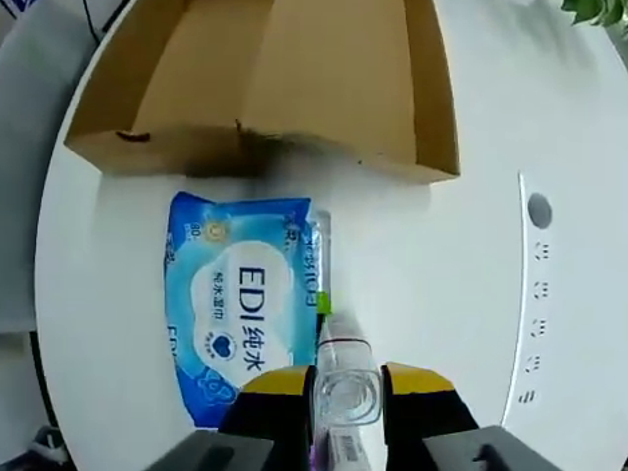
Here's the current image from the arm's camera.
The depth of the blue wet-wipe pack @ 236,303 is 185 mm.
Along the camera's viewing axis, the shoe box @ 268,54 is 155 mm out.
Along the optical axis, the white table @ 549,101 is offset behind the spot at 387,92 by 34 mm.
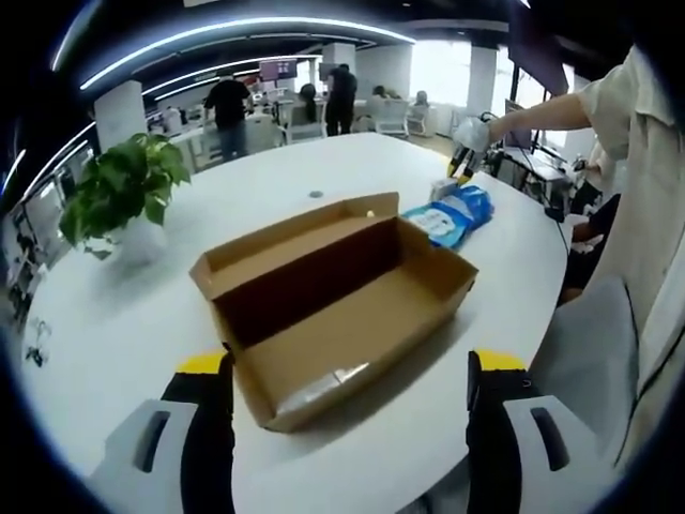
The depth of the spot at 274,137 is 2618 mm.
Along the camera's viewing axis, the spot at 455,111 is 3870 mm out.
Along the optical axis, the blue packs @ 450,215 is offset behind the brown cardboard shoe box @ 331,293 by 123 mm.
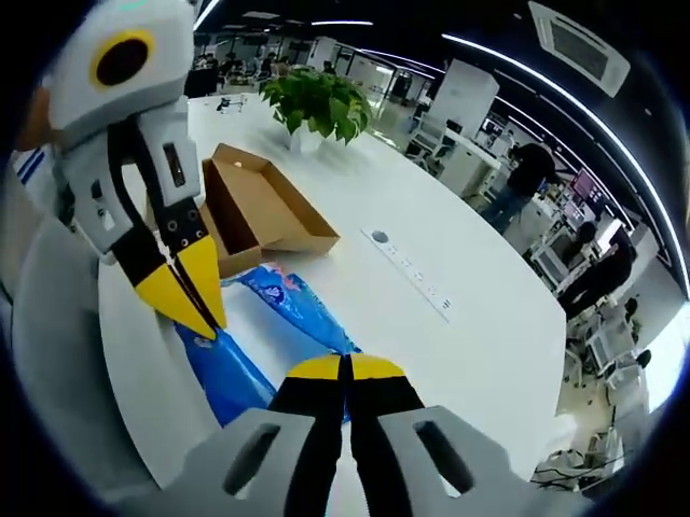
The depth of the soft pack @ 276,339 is 123 mm.
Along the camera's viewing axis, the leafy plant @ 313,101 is 551 mm out.
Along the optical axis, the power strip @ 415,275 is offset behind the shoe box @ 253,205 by 94 mm.
